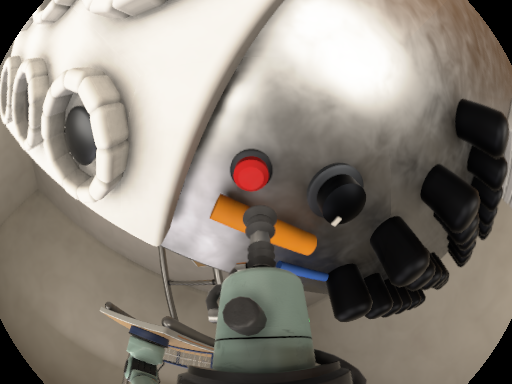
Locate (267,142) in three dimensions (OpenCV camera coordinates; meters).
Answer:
(0.013, -0.058, 0.195)

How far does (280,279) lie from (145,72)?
17.9 cm

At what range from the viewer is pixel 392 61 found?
0.417ft

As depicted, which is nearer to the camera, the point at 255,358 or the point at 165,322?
the point at 255,358

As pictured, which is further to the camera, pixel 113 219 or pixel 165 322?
pixel 165 322

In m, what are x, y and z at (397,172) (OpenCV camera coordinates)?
(0.229, -0.032, 0.212)

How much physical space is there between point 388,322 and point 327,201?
2.245 meters

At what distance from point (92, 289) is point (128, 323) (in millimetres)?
1735

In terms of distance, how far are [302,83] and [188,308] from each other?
243.2cm

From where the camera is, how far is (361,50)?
128mm

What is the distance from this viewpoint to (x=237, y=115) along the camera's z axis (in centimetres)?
17.8

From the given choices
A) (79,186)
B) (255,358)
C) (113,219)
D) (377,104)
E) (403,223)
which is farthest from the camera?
(403,223)

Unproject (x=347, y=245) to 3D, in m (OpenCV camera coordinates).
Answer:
(0.179, 0.105, 0.294)

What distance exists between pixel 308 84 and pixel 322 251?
280 millimetres

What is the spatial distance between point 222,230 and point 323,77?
0.256 metres

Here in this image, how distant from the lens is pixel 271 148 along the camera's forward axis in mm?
199

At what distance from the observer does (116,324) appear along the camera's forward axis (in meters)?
1.037

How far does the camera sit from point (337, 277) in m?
0.315

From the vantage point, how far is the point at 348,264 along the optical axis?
32.8cm

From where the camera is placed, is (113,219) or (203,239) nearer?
(113,219)

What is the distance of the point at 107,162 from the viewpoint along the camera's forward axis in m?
0.110

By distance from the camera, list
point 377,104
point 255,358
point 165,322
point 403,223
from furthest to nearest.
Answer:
point 165,322, point 403,223, point 377,104, point 255,358

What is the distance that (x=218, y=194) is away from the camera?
0.232 meters
